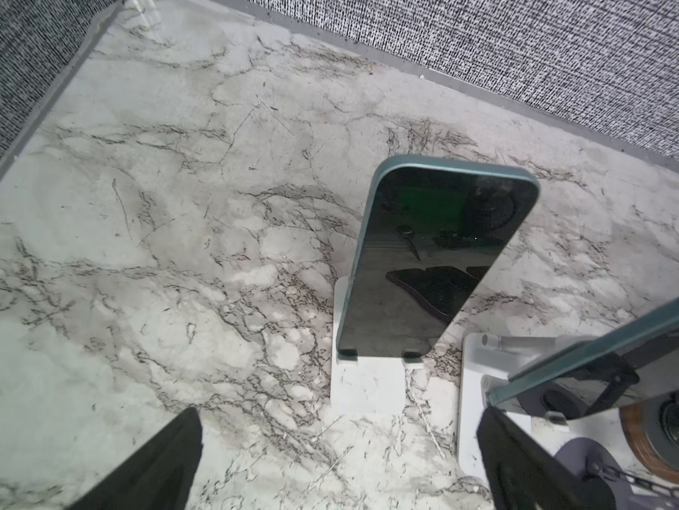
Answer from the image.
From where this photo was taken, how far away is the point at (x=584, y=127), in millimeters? 361 millimetres.
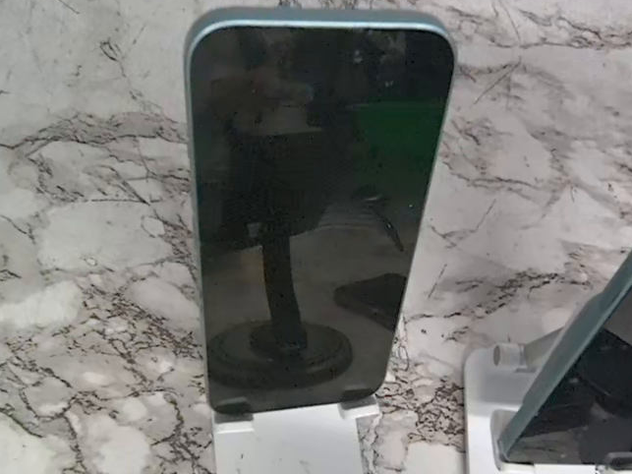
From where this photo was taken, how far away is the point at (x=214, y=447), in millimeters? 290 millimetres.
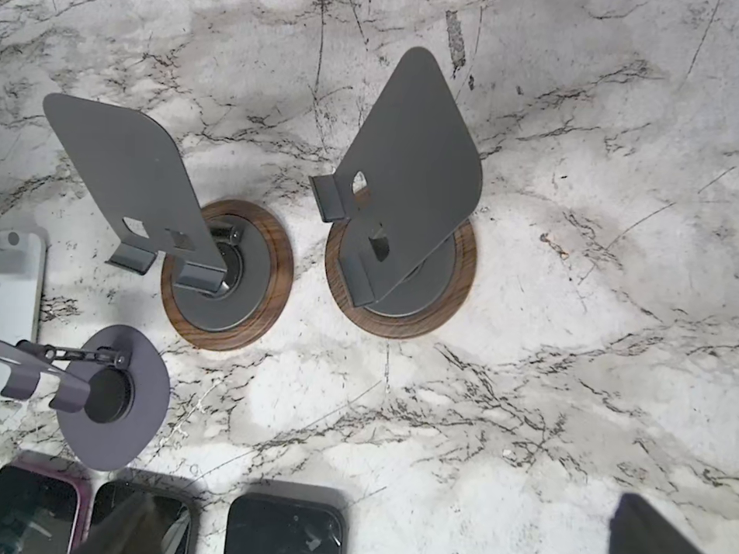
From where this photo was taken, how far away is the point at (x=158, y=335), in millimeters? 363 millimetres.
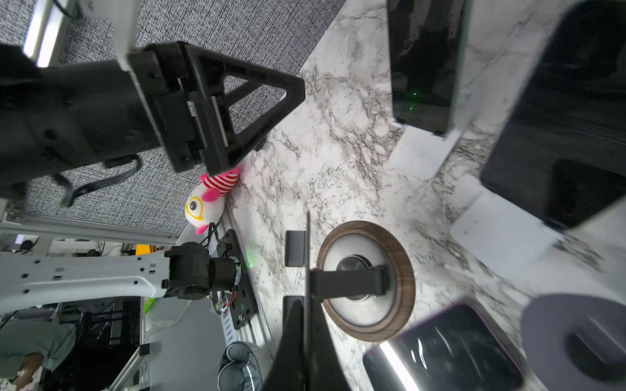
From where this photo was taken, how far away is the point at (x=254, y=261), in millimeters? 478 millimetres.
